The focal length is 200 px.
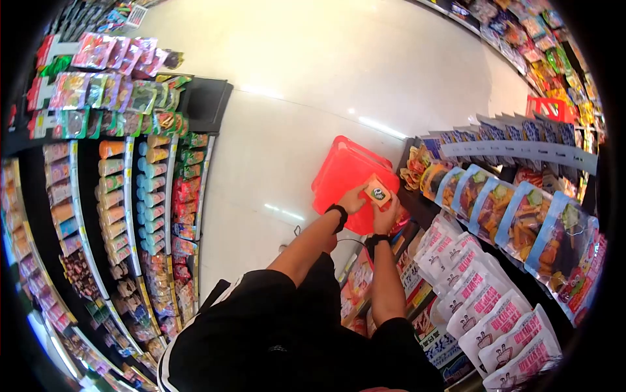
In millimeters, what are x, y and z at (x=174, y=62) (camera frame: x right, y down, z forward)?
(-616, -589, 643)

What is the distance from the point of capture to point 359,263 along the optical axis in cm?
115.8

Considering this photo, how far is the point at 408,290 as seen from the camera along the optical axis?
0.654m

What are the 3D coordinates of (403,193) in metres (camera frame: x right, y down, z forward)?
(0.493, 0.023, 0.936)

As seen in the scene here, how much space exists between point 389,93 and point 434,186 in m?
1.359

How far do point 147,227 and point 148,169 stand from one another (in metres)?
0.374

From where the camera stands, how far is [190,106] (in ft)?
3.881

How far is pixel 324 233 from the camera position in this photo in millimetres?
435

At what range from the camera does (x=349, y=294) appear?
3.671 feet

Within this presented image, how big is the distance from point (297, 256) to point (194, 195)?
4.090ft

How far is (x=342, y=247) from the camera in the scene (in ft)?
4.658

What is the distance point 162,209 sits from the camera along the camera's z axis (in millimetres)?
1032

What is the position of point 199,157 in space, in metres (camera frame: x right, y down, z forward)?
(-0.733, -0.216, 1.229)

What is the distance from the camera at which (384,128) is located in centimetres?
159.7

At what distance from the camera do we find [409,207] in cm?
82.1

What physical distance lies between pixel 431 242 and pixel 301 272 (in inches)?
12.64

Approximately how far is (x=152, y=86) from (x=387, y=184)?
1.096 metres
